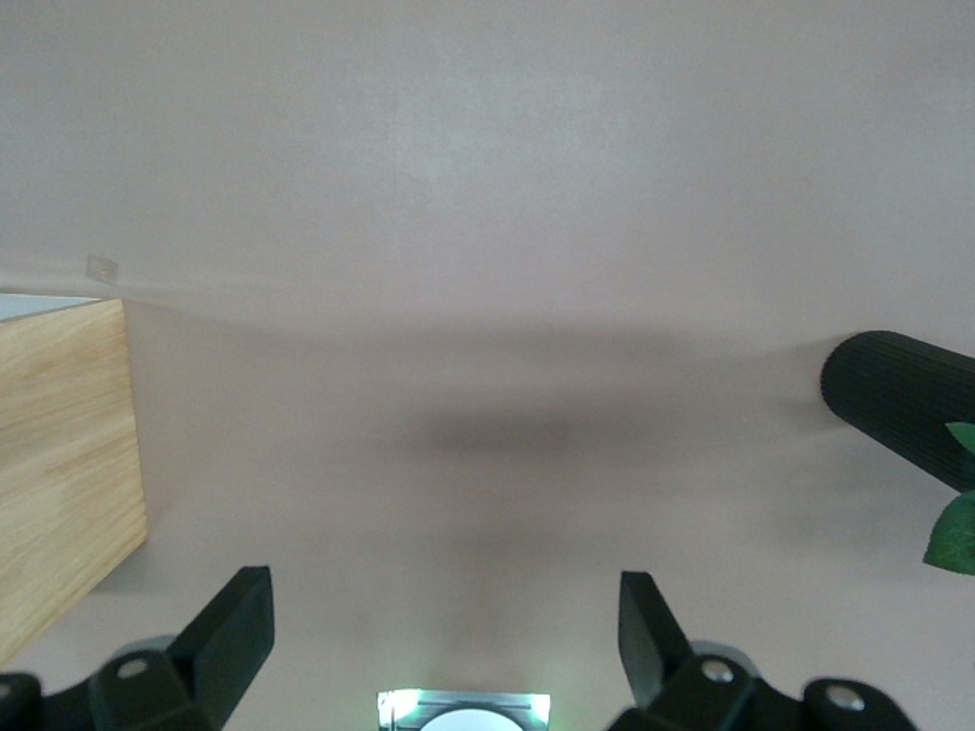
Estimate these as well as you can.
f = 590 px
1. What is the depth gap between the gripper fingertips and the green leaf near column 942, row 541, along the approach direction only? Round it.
7 inches
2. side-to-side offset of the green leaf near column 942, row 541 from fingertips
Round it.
11 inches right
